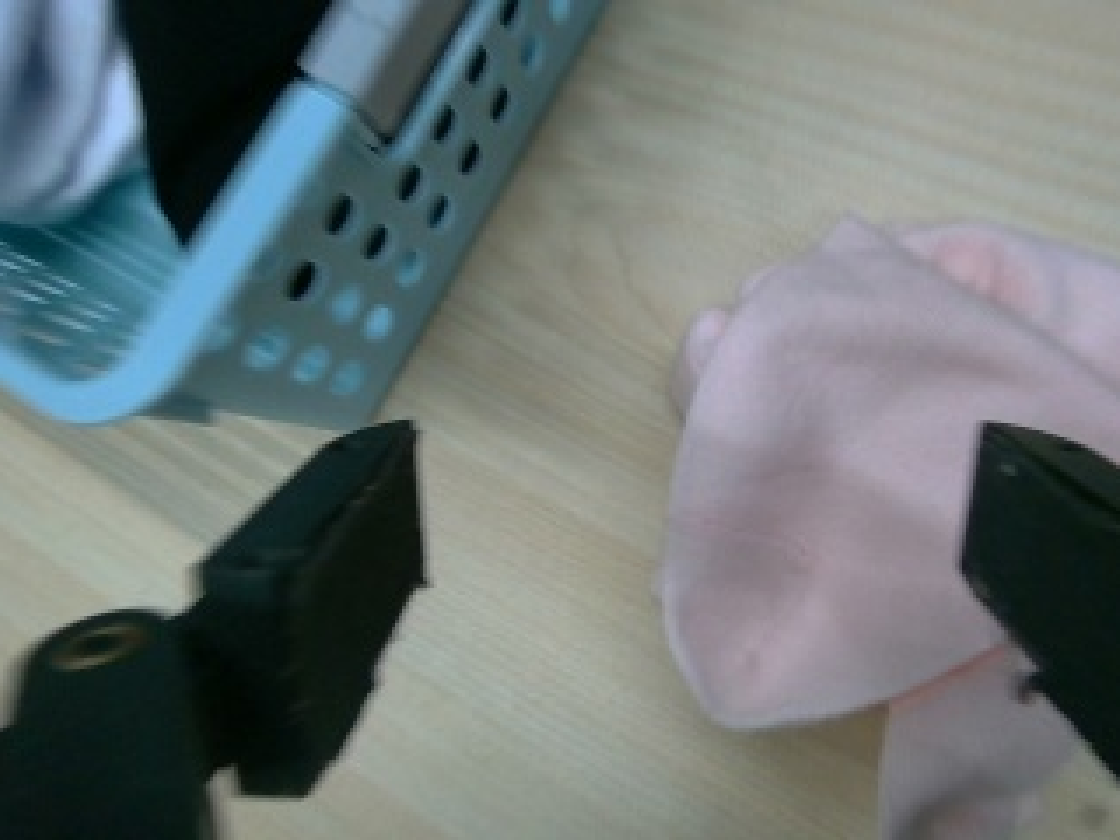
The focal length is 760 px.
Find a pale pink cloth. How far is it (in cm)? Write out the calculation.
Pixel: (922, 330)
Edge pixels: (794, 724), (1022, 235)
Size in the image = √((1022 - 794)² + (724 - 235)²) = 540 px
Actual size ≈ 11.5 cm
Distance from the camera = focal length · actual size / size in the image = 760 · 11.5 / 540 = 16.2 cm
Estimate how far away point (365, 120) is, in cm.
12.4
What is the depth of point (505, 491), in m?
0.19
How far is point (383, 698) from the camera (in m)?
0.18
